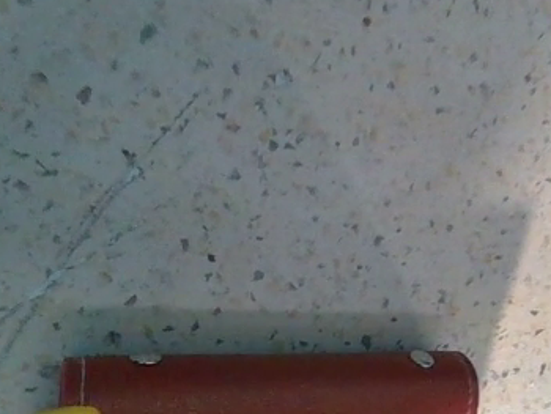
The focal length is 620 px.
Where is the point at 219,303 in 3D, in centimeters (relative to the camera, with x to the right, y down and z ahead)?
(-1.3, 2.3, 15.2)

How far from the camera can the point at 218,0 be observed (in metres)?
0.141

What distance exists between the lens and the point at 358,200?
0.531 feet

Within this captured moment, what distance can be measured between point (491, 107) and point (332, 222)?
6.0 centimetres

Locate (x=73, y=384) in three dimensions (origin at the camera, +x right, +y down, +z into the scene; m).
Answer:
(-0.040, 0.035, 0.128)

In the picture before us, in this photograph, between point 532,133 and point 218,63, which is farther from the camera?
point 532,133

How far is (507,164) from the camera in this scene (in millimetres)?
179

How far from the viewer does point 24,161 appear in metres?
0.132

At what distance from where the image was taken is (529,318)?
0.191 meters

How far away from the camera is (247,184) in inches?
5.91

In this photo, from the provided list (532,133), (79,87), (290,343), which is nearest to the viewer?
(79,87)

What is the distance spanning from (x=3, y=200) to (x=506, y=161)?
13.3 cm

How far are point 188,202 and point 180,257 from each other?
0.043 feet

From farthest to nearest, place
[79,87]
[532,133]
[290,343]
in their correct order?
[532,133], [290,343], [79,87]

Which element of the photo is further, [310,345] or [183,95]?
[310,345]

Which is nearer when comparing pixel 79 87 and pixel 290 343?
pixel 79 87

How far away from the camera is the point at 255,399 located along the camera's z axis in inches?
5.44

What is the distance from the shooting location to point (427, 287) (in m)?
0.174

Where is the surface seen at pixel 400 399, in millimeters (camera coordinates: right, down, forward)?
(32, 49, 151)

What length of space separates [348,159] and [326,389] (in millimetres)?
58

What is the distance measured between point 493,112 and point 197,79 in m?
0.087

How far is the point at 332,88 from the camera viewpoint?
15.5 cm

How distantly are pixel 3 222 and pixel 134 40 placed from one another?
4.6 cm
